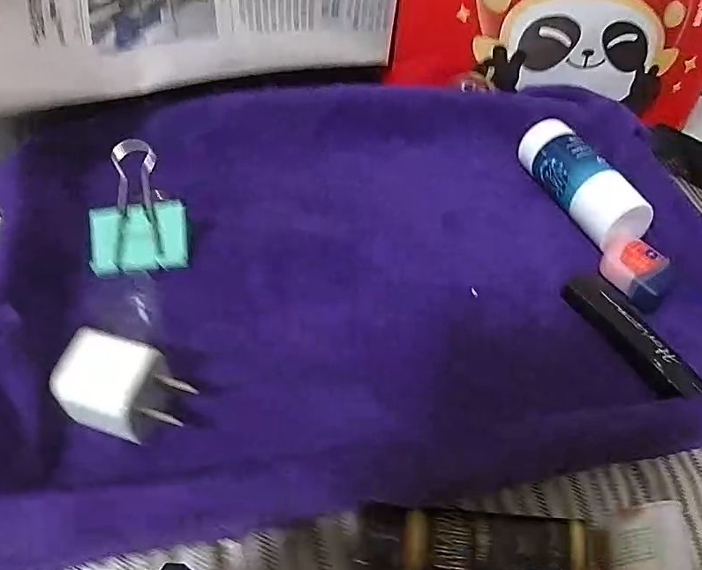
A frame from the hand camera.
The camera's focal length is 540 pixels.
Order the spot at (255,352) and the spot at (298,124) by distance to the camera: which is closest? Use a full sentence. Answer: Of the spot at (255,352) and the spot at (298,124), the camera is closer to the spot at (255,352).
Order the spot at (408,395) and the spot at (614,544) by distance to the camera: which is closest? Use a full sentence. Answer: Of the spot at (408,395) and the spot at (614,544), the camera is closer to the spot at (614,544).
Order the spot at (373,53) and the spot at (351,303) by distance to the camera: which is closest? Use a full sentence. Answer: Of the spot at (373,53) and the spot at (351,303), the camera is closer to the spot at (351,303).
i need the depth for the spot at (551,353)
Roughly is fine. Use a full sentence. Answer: Relative to the camera, the spot at (551,353) sits at a depth of 8 in.
